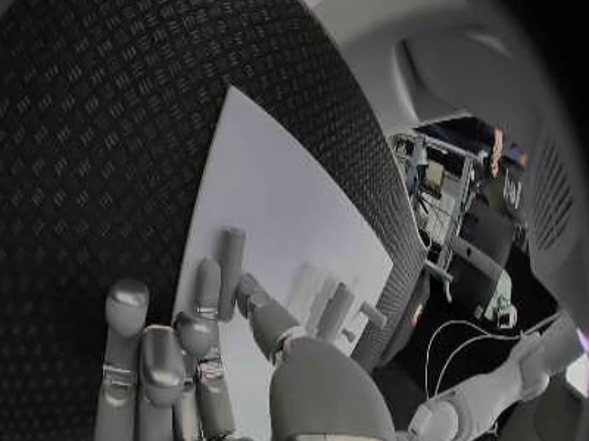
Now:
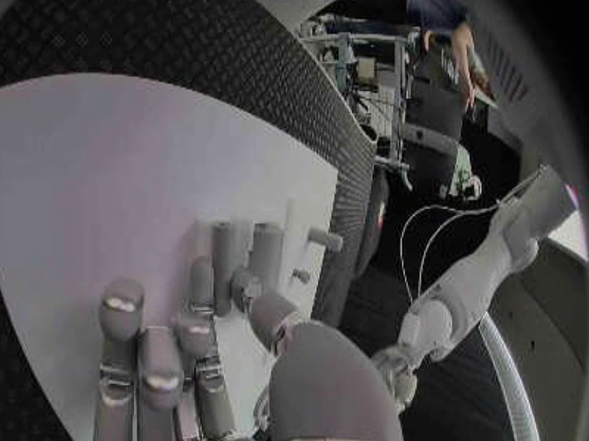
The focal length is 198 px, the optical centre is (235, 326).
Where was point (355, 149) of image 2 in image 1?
[409, 245]
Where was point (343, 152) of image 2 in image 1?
[398, 245]
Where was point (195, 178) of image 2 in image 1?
[315, 233]
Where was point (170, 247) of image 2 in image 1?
[289, 269]
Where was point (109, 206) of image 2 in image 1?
[272, 222]
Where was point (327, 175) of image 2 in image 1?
[385, 264]
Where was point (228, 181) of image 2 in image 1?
[330, 244]
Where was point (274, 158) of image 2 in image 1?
[358, 240]
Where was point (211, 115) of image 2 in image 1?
[335, 196]
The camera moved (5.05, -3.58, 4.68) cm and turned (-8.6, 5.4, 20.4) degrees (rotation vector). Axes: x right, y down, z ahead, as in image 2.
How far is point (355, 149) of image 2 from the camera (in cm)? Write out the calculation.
In image 1: (409, 245)
Lens distortion: too large to triangulate
Estimated depth ~ 31.3 cm
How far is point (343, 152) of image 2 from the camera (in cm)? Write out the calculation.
In image 1: (398, 245)
Lens distortion: too large to triangulate
Estimated depth ~ 27.1 cm
